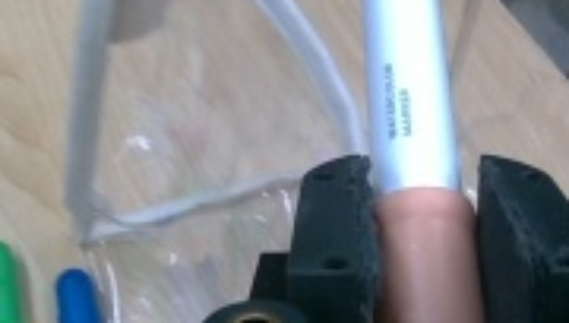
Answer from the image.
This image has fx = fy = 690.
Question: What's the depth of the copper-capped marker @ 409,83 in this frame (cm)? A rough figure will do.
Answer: It's roughly 12 centimetres from the lens.

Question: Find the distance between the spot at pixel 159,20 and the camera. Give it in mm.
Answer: The depth is 236 millimetres.

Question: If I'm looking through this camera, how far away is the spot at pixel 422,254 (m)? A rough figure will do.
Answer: 0.09 metres.

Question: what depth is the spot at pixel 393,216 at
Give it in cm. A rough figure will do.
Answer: Approximately 10 centimetres.

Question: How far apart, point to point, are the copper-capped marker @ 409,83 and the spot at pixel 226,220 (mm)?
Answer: approx 251 millimetres

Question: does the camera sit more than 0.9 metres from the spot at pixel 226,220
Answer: no

